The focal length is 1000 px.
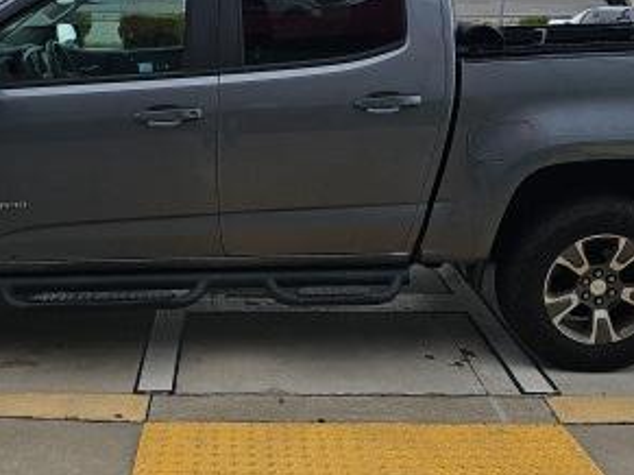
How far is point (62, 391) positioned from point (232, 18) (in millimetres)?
1754

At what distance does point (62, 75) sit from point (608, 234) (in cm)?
246

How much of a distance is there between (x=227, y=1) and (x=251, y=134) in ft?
1.92

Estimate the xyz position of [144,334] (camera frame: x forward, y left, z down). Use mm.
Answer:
(4931, 859, 482)

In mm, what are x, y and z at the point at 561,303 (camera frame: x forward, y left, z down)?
(4499, -1070, 290)

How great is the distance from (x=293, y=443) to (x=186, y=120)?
4.52 ft

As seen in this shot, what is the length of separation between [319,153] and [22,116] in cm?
125

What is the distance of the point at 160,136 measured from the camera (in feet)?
13.5

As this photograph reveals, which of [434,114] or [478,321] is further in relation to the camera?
[478,321]

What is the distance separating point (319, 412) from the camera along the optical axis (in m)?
4.10

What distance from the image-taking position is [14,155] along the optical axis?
4074 millimetres

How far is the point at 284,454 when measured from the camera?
12.2 ft

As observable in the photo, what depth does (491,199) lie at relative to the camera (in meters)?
4.34

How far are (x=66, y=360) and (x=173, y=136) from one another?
4.09 ft

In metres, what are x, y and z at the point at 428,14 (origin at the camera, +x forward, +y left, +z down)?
(4.27, -0.47, -0.95)

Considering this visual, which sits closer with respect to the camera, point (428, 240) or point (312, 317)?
point (428, 240)

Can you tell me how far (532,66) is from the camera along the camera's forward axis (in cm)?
427

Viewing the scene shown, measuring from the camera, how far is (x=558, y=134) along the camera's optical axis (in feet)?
13.9

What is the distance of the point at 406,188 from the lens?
14.2 feet

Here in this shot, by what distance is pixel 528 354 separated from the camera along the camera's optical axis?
4.72m

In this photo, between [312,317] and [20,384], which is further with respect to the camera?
[312,317]
